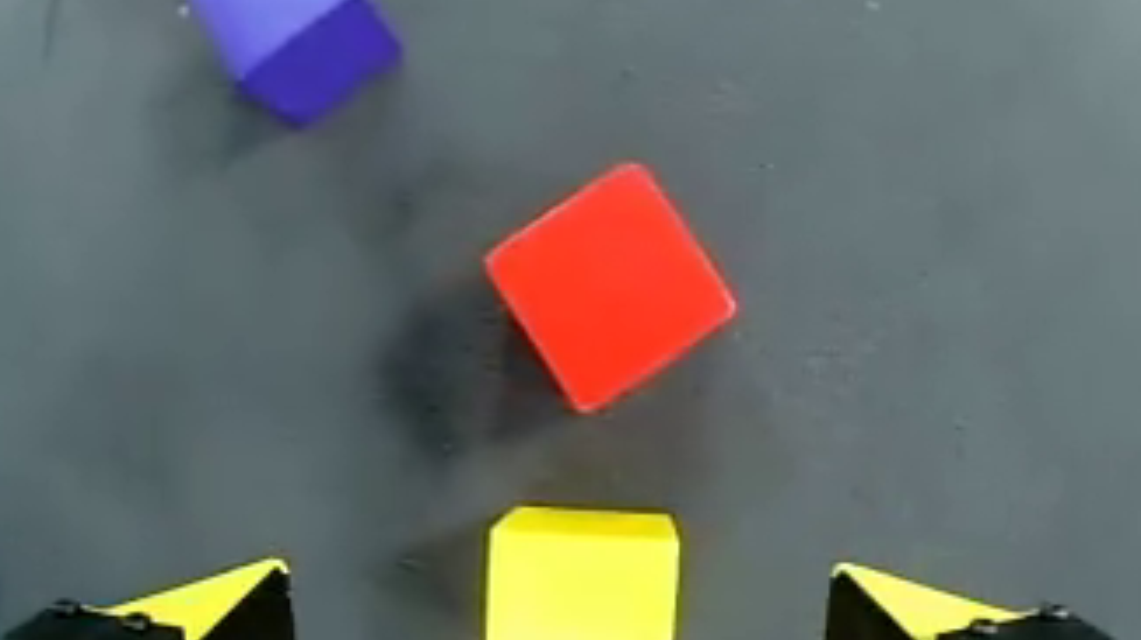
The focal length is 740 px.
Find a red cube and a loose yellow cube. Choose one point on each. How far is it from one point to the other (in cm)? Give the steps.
Red cube: at (610, 288), depth ≈ 11.3 cm
Loose yellow cube: at (589, 564), depth ≈ 10.9 cm
Gap across the image ≈ 4.3 cm
Depth gap = 11.3 - 10.9 = 0.4 cm
Straight-line distance = √(gap across the image² + depth gap²) = √(4.3² + 0.4²) = 4.3 cm
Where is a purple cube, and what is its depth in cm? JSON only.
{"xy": [295, 15], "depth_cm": 12.6}
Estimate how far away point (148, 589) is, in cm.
14.7
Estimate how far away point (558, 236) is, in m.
0.12
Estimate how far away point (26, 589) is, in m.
0.15
